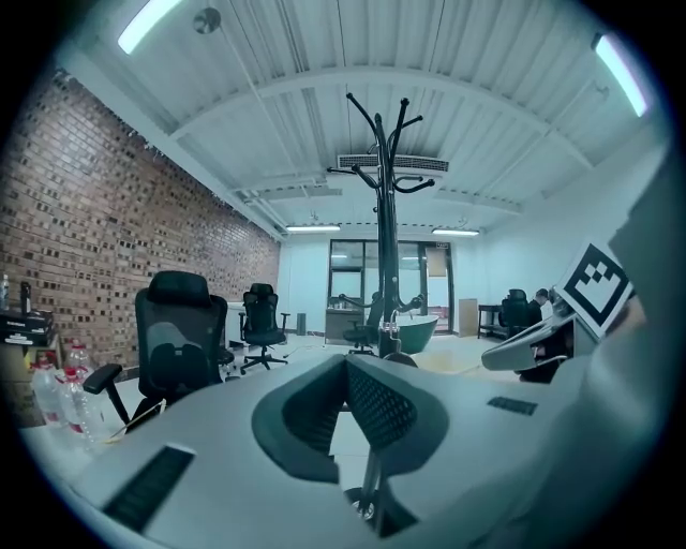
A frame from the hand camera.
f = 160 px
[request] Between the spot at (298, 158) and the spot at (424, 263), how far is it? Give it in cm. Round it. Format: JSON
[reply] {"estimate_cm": 522}
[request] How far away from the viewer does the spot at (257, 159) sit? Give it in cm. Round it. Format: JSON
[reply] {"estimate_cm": 244}
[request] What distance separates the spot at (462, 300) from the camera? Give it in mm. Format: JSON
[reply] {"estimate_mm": 4747}
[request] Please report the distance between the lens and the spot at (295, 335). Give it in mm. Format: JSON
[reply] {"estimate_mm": 5059}
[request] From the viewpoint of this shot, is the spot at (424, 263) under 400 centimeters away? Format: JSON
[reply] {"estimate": false}
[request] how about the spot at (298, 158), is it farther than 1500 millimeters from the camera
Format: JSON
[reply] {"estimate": true}
